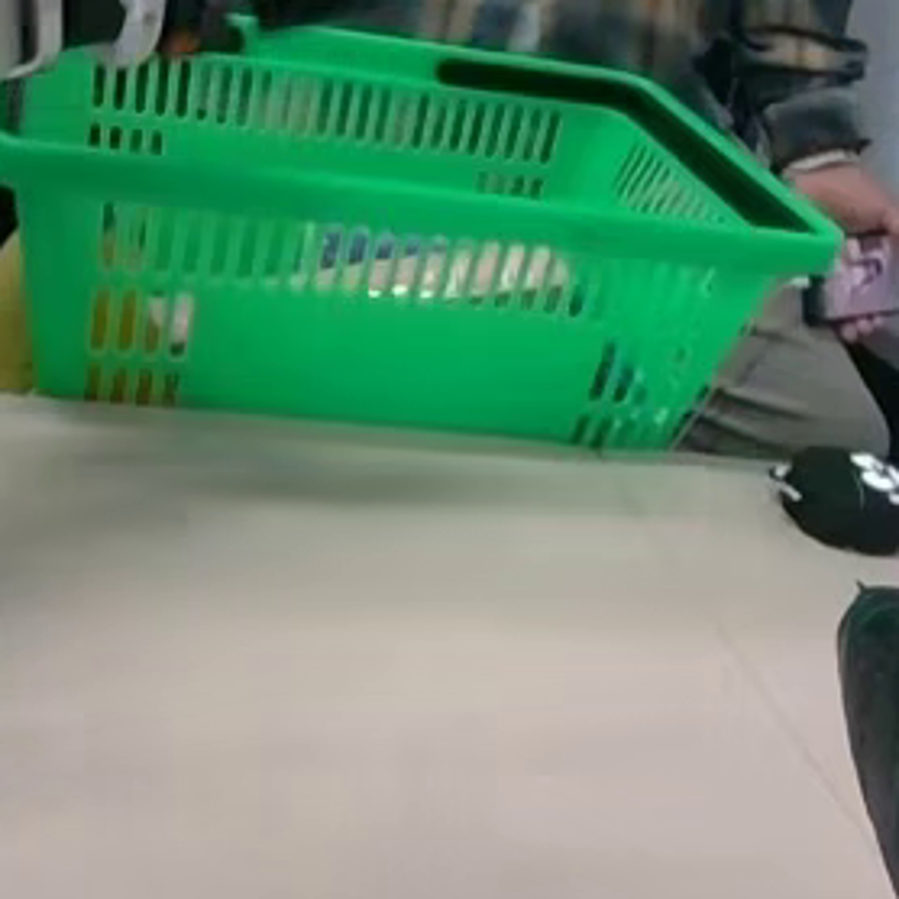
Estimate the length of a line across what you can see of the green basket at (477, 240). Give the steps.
Physical size: about 36.4 cm
Edges: (17, 196), (815, 273)
Size in pixels = sqrt((815 - 17)^2 + (273 - 196)^2) = 802 px
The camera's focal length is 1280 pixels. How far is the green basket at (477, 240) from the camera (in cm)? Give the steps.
Depth = focal length * physical size / size in pixels = 1280 * 36.4 / 802 = 58.1 cm
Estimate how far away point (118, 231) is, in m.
0.56
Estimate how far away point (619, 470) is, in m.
0.62
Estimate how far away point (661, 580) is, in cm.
53.6
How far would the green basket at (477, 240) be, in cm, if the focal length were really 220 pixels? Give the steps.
Depth = focal length * physical size / size in pixels = 220 * 36.4 / 802 = 10.0 cm
